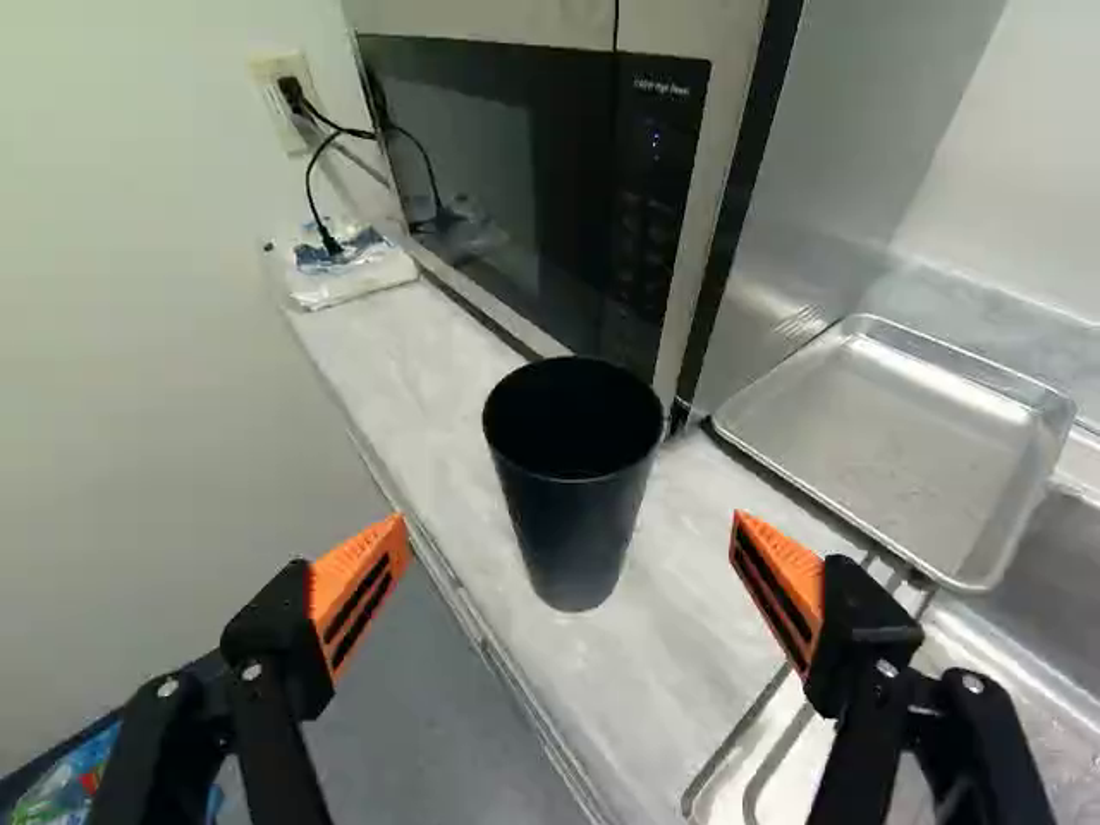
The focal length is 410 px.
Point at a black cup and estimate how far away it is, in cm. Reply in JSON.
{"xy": [578, 497], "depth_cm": 17.8}
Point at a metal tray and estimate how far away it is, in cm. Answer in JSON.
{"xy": [903, 440], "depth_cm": 40.5}
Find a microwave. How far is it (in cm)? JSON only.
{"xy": [516, 172], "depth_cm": 33.7}
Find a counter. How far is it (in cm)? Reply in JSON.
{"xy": [372, 353], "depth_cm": 51.7}
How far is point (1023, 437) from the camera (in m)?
0.394
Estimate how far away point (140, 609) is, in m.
0.821
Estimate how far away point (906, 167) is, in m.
0.362
